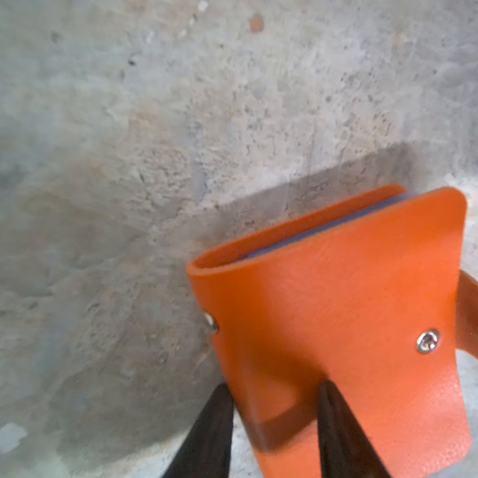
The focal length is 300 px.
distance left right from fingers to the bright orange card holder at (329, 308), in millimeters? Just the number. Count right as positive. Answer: 16
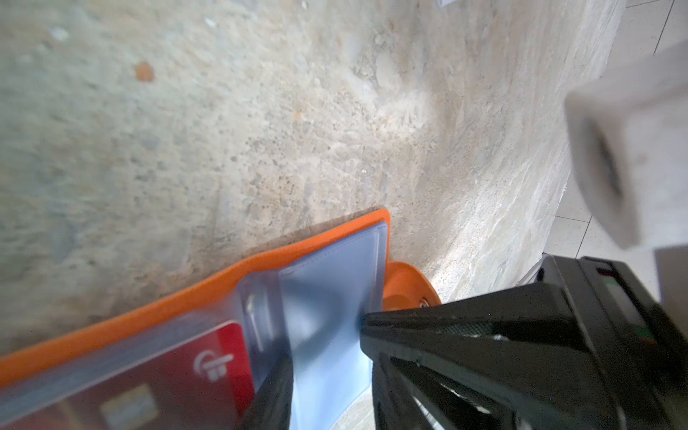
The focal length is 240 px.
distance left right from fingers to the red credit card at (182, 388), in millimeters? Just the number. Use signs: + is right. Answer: -36
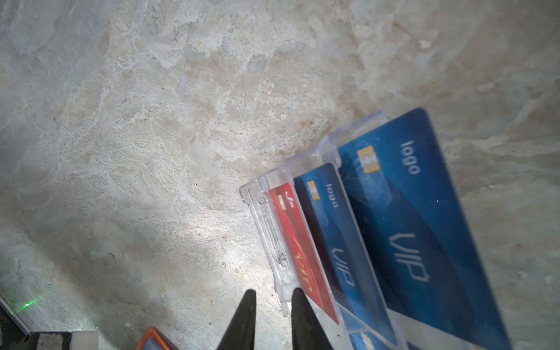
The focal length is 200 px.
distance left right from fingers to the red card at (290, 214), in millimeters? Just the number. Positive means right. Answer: 17
